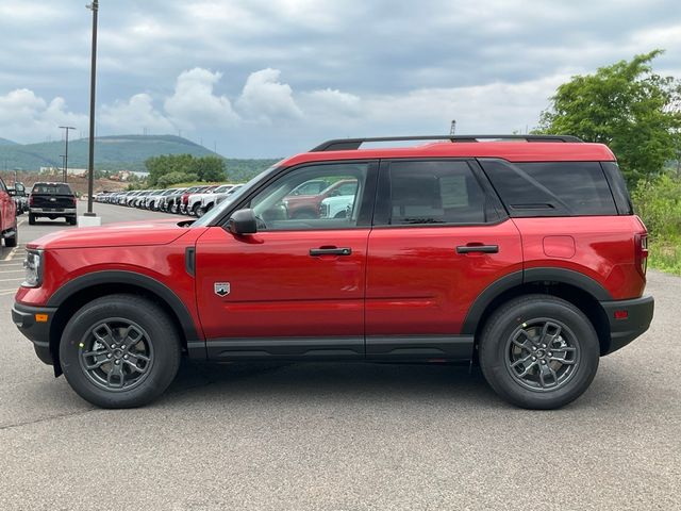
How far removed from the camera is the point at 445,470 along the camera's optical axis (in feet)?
11.8

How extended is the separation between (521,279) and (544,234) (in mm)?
350

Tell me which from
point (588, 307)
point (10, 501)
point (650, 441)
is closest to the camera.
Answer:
point (10, 501)

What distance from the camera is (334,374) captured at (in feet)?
18.0

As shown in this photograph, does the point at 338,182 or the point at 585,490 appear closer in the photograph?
the point at 585,490

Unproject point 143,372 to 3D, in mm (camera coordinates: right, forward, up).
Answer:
(-1385, 4602, -818)

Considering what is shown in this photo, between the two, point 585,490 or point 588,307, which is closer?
point 585,490

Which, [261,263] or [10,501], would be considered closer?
[10,501]

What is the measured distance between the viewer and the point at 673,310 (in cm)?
852

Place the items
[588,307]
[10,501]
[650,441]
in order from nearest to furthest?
1. [10,501]
2. [650,441]
3. [588,307]

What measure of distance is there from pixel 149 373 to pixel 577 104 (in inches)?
953

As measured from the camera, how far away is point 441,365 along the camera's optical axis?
18.9ft

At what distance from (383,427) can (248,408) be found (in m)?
1.00

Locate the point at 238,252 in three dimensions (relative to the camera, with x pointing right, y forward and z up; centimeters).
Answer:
(-69, 446, 2)

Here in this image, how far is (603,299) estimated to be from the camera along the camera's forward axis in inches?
179

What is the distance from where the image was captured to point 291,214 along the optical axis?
4.64 m

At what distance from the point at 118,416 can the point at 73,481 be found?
1.03 m

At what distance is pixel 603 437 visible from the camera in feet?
13.5

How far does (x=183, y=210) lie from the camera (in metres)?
36.2

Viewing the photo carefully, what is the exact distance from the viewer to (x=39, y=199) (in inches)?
975

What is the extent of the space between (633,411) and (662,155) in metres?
23.1

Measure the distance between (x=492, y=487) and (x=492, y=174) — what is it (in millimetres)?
2240

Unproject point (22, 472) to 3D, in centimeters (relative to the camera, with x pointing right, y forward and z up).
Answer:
(-172, 356, -117)
